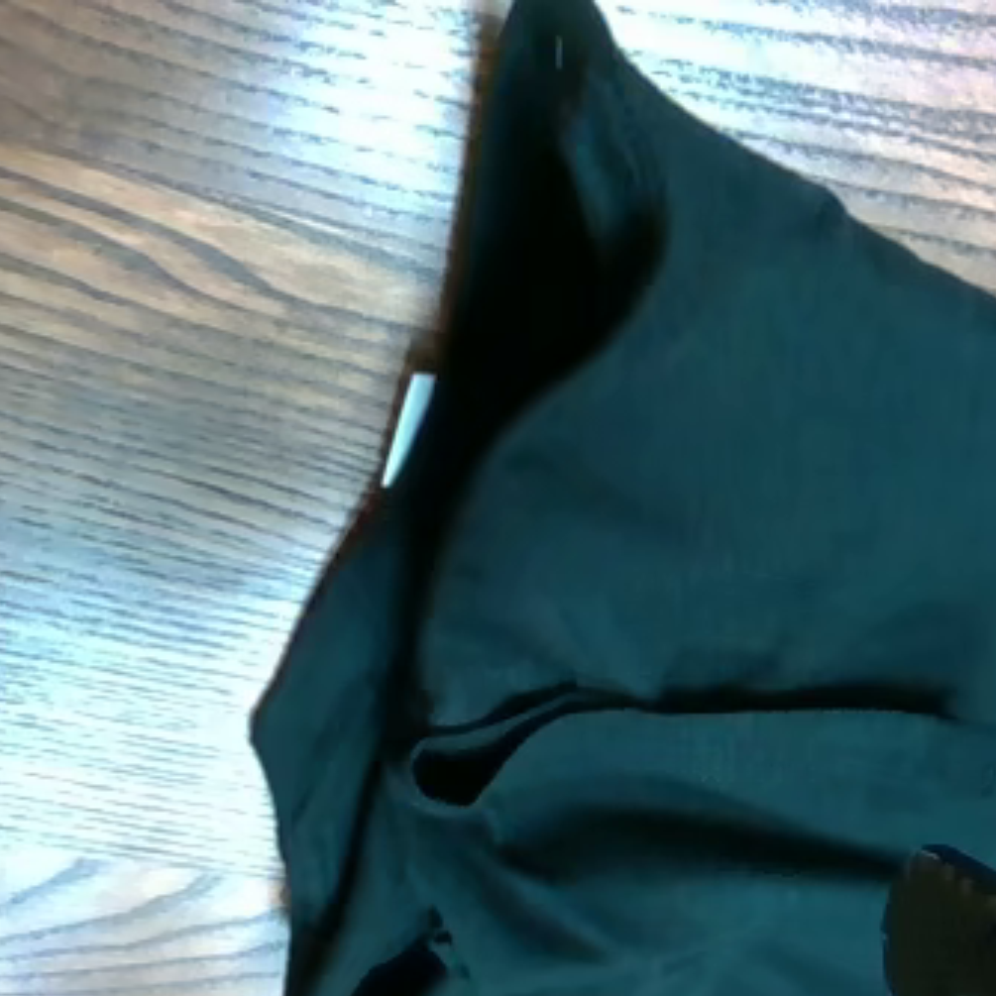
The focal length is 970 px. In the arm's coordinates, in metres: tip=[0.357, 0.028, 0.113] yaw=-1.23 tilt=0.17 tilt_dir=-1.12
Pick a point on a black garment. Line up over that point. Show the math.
Black garment: at (807, 596)
Where the gripper would land: (339, 454)
Error right in the image ≈ 0.111 m
Error up in the image ≈ -0.040 m
Image right, in the arm's axes = (cos(yaw), sin(yaw)) = (cos(-1.23), sin(-1.23)) = (0.334, -0.942)
Image up, in the arm's axes = (-sin(yaw), cos(yaw)) = (0.942, 0.334)
Move = error right × image right + error up × image up = 0.111 × (0.334, -0.942) + (-0.040) × (0.942, 0.334) = (-0.001, -0.118) m
New position = tip + move = (0.357, 0.028) + (-0.001, -0.118) = (0.356, -0.090) m
Length of the move = √((-0.001)² + (-0.118)²) = 0.118 m
Lined up to begin with (within 0.02 m)? 0.118 ≥ 0.02, so no
